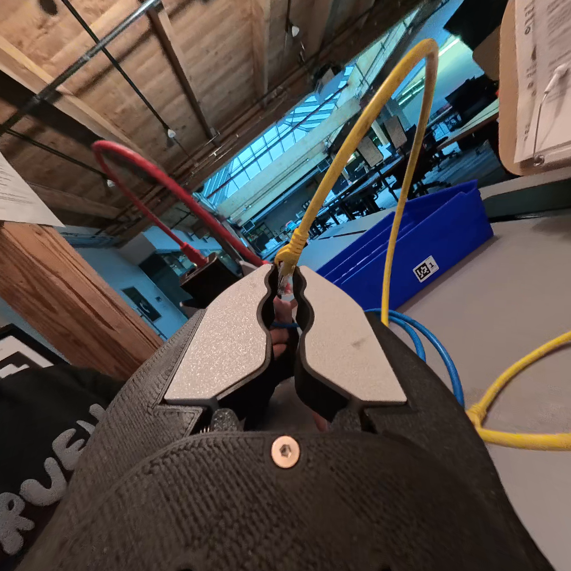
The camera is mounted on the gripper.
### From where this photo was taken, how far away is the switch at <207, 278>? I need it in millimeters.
Approximately 260 millimeters

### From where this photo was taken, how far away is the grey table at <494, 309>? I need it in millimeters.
Approximately 289 millimeters

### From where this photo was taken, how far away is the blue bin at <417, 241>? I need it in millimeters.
Approximately 394 millimeters

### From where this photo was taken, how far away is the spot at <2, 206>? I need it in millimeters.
Approximately 721 millimeters

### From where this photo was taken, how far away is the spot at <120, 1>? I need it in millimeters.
Approximately 2170 millimeters

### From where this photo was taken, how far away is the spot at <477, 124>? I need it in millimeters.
Approximately 1587 millimeters

